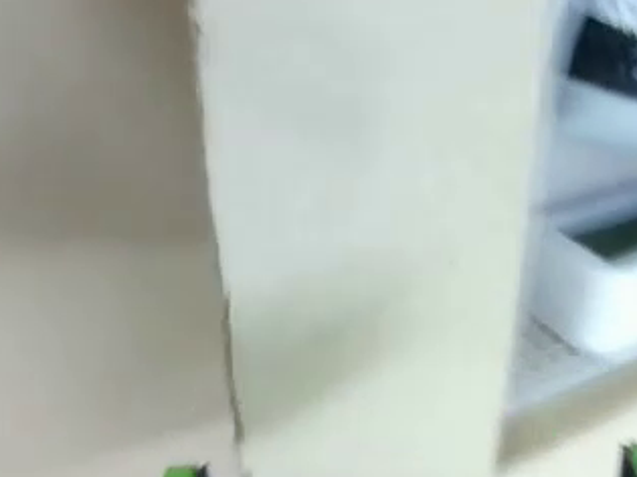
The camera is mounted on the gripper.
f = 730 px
The surface at x=504, y=146 has a depth from the camera of 8 inches.
Seen from the camera, the surface at x=391, y=352 lies at a depth of 9 inches.
The z-distance from the camera to the surface at x=239, y=231 is 7 inches.
Along the camera's viewing axis, the surface at x=627, y=221 is 15 inches out.
The estimated depth of the surface at x=132, y=366 from the camera is 12 inches.
Of the surface at x=126, y=21 and the surface at x=136, y=433, the shallower in depth is the surface at x=126, y=21.
Measured point to point, the surface at x=126, y=21 and the surface at x=136, y=433 are 7 inches apart.
